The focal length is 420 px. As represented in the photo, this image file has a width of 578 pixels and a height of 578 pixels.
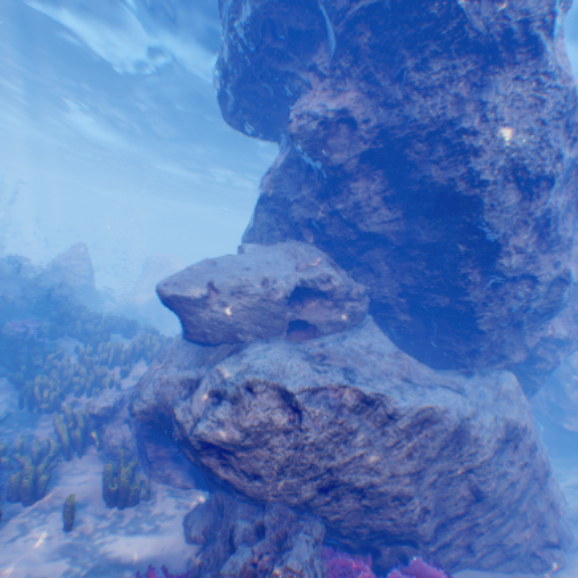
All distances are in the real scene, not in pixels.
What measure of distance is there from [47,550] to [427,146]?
8820 mm

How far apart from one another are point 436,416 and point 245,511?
10.4 feet

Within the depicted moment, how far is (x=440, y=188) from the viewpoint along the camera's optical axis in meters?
7.37

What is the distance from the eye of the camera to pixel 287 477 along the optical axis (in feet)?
19.4

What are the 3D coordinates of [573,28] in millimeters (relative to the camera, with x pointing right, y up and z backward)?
(7399, 6764, -11027)

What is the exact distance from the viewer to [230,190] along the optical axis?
3922 centimetres

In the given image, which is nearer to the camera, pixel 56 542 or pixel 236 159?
pixel 56 542

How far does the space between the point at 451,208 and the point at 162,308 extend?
21.7 m

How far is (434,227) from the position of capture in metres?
8.05

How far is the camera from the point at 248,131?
419 inches

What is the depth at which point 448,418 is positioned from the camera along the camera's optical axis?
6.55 m

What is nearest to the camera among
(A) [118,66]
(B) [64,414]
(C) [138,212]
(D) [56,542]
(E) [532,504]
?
(D) [56,542]

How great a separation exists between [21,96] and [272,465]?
29473 millimetres

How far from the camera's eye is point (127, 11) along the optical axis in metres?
14.9

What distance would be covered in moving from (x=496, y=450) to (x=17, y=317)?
48.6 ft

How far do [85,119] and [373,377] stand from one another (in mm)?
28504

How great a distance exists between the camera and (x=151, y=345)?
1340 cm

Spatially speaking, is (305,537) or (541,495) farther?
(541,495)

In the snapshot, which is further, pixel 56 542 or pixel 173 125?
pixel 173 125

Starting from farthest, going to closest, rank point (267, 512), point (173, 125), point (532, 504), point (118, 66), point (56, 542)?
point (173, 125) > point (118, 66) > point (532, 504) > point (56, 542) > point (267, 512)

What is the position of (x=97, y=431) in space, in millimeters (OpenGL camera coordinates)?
(-4211, -3145, -9354)

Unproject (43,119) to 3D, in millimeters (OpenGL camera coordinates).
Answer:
(-17237, 11829, -30246)

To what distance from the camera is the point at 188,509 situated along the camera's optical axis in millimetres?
7571
